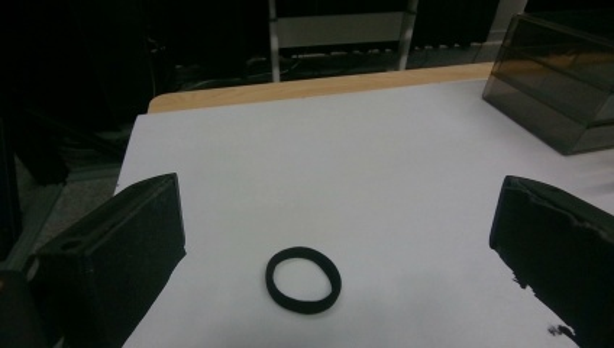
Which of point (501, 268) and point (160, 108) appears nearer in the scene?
point (501, 268)

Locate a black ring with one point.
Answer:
(303, 280)

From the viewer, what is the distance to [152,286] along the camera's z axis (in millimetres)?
74

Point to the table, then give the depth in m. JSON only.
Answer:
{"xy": [326, 145], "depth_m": 0.332}

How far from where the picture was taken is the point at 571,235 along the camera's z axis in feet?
0.219

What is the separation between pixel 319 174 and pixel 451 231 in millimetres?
122

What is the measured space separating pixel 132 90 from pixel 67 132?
338 mm

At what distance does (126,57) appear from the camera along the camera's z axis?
1.307m

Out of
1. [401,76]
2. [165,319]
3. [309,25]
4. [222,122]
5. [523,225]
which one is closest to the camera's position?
[523,225]

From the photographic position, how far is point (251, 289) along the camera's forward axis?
8.21 inches

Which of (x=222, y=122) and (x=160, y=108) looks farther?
(x=160, y=108)

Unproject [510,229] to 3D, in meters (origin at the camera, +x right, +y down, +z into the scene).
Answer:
(0.054, 0.015, 0.083)

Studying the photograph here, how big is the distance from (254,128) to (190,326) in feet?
0.727

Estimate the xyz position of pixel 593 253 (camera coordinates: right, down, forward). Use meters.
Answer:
(0.057, 0.016, 0.062)

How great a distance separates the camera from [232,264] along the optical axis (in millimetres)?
224

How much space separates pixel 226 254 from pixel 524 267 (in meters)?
0.193

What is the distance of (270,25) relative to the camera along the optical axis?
1.575 metres

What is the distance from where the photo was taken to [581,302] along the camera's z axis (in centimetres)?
6.5

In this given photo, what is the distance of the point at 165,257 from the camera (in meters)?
0.079
